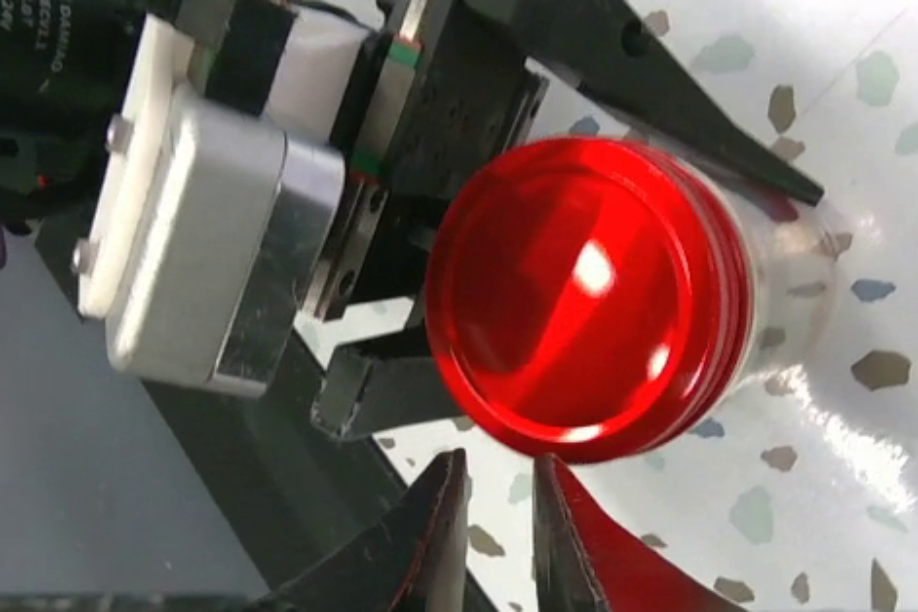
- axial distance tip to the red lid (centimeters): 2
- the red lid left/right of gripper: right
